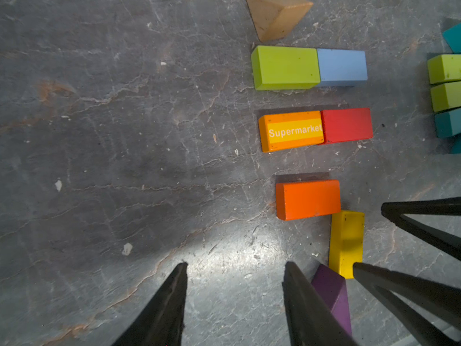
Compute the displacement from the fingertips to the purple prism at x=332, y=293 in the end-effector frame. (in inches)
3.4 in to the right, 3.2 in down and 1.7 in forward
